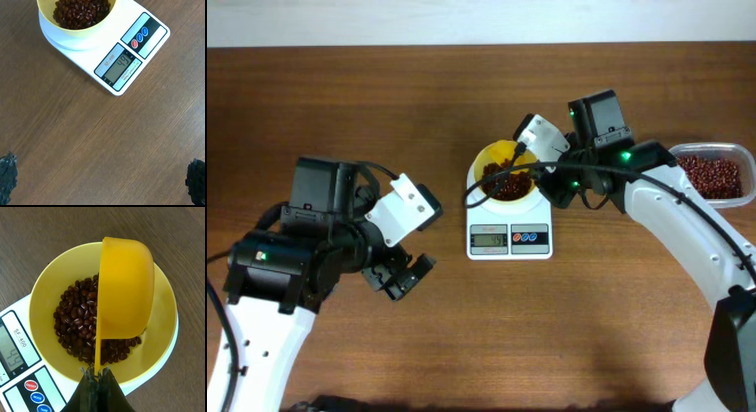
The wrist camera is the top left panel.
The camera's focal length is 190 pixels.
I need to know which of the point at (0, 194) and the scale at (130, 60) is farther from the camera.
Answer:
the scale at (130, 60)
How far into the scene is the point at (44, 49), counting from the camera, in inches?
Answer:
Roughly 14 inches.
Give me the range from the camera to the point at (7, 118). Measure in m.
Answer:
That's 0.34 metres.
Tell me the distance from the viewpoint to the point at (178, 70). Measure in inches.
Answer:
Somewhere near 13 inches.
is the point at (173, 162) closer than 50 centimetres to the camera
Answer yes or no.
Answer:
yes
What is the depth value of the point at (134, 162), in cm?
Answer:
About 31 centimetres from the camera.
